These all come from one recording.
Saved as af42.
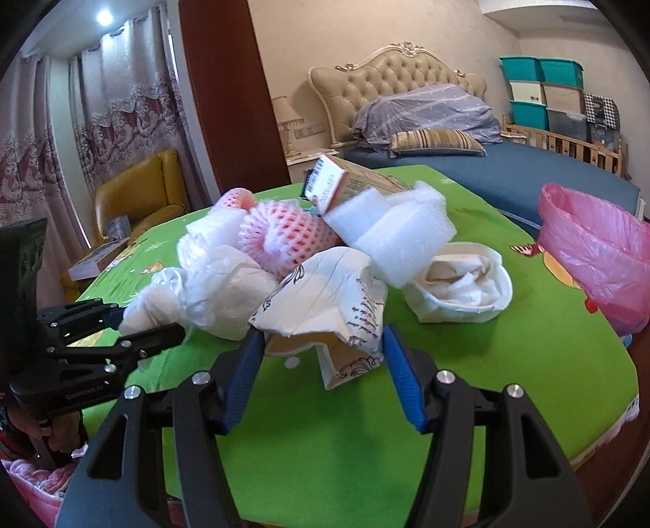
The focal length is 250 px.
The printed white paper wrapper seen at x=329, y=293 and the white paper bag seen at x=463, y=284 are 9cm apart.
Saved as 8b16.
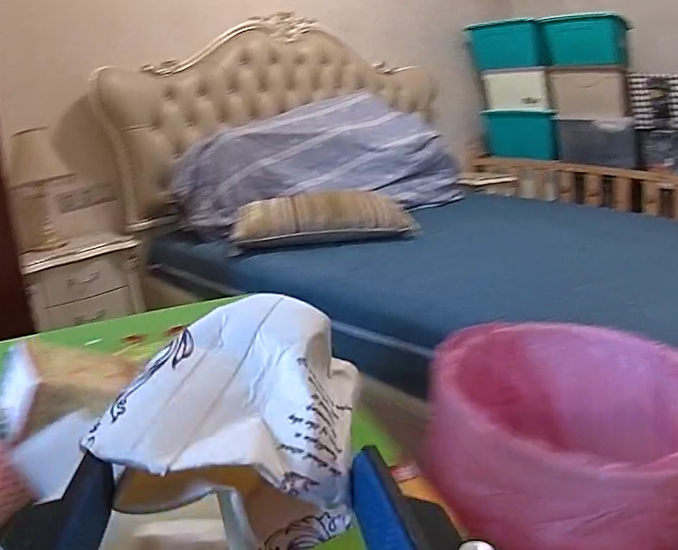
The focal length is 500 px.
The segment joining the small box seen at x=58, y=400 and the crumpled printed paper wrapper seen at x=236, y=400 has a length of 19cm.
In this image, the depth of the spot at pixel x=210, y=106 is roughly 217cm.
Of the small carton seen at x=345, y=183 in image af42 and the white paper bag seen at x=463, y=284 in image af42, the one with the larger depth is the small carton.
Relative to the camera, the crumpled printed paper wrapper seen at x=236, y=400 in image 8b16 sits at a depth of 11cm.
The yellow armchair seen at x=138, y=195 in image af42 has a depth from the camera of 136cm.
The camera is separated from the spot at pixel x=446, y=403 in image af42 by 6cm.
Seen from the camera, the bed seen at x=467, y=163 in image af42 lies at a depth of 99cm.
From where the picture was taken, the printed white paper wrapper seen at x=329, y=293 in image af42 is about 12cm away.
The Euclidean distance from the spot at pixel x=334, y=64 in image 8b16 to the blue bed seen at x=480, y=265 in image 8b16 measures 181cm.
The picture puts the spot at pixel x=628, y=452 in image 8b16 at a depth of 39cm.
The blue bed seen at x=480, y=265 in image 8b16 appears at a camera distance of 120cm.
